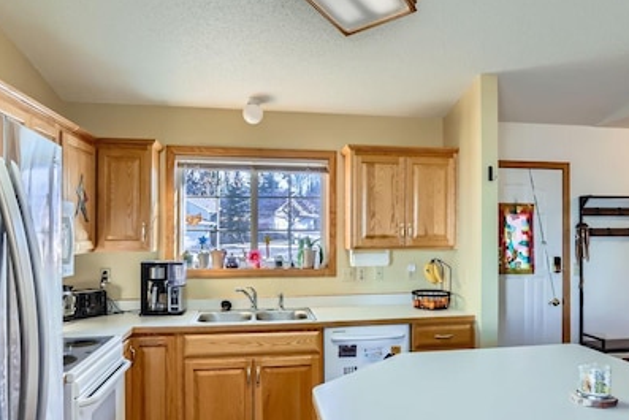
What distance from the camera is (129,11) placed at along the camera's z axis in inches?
100

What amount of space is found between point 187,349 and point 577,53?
3114 millimetres

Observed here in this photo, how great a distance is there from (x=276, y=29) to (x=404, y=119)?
5.12ft

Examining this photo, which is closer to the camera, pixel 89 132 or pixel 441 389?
pixel 441 389

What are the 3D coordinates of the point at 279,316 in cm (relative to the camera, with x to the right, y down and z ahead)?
(-25, 79, 343)

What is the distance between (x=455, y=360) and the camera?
2099 mm

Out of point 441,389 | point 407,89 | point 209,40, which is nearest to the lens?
point 441,389

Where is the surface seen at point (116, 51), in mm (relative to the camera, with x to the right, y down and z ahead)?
(-1179, -946, 2911)

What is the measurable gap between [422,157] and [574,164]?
1540mm

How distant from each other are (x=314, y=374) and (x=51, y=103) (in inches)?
102

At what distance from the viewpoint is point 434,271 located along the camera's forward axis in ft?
11.9

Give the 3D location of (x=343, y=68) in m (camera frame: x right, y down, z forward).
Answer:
(0.20, -0.93, 3.10)

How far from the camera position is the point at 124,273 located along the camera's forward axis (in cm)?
356

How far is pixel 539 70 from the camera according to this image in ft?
10.1

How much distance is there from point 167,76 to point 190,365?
6.23ft

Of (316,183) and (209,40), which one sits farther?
(316,183)

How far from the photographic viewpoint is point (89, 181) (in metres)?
3.21

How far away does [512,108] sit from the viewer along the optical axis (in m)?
3.68

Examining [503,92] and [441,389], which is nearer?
[441,389]

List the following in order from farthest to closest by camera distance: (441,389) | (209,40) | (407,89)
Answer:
(407,89) > (209,40) > (441,389)

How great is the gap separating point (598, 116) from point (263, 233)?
298 centimetres

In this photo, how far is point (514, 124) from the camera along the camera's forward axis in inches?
156

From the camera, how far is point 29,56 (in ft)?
9.81
